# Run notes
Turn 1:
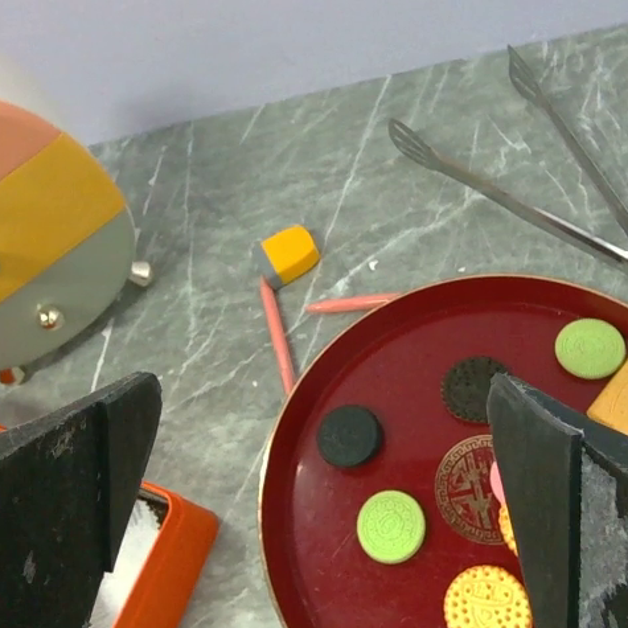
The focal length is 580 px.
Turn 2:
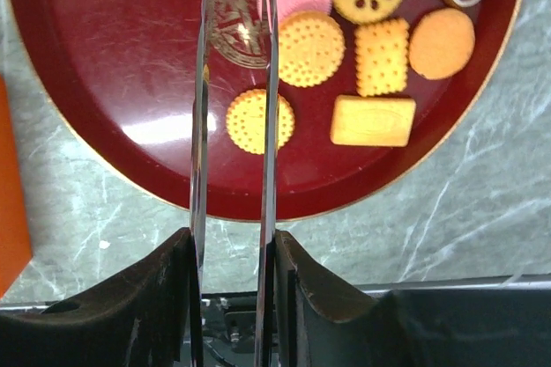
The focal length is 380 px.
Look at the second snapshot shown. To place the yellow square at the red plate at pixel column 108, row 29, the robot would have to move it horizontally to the left in the image.
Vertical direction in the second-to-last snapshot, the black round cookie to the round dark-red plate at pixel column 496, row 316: up.
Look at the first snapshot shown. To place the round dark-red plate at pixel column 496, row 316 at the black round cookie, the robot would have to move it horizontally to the left in the image.
